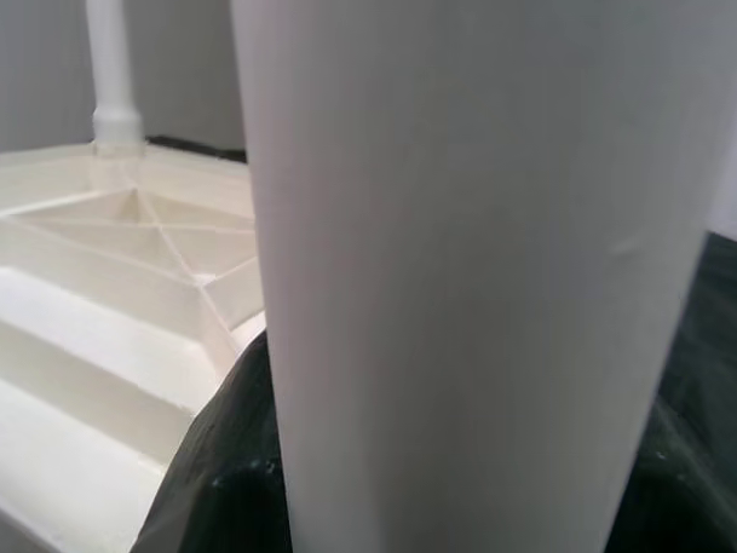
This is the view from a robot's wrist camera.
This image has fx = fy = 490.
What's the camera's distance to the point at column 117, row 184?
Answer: 47.3 cm
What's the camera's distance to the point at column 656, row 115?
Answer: 4.5 cm
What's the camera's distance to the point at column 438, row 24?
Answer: 4.0 cm
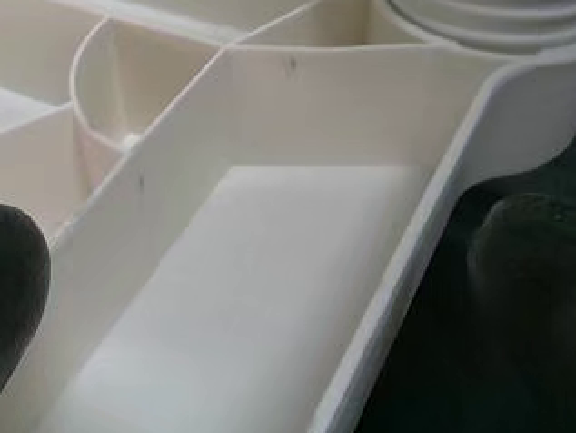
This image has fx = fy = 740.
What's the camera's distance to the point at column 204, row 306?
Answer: 16.4 cm
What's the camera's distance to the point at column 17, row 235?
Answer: 9.0 cm
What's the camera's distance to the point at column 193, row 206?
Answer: 18.1 cm
